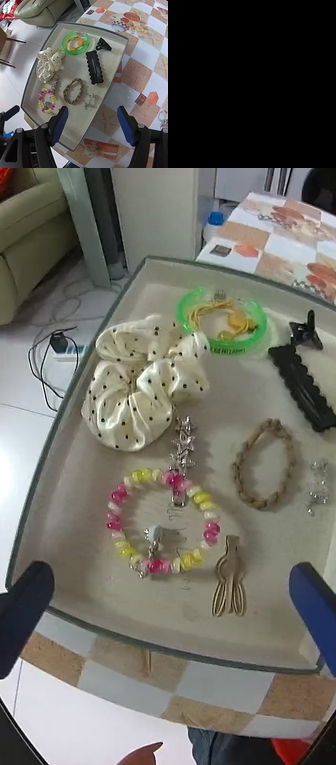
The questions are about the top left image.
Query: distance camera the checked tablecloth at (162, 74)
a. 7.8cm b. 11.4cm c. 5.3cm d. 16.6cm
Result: d
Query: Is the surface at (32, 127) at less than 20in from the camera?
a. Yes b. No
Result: a
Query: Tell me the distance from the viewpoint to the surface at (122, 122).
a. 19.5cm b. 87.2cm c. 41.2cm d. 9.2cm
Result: d
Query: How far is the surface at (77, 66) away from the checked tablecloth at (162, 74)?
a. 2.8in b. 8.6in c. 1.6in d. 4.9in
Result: b
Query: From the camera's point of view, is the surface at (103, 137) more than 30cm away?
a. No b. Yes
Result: a
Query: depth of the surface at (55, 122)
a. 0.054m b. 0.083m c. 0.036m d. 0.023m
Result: b
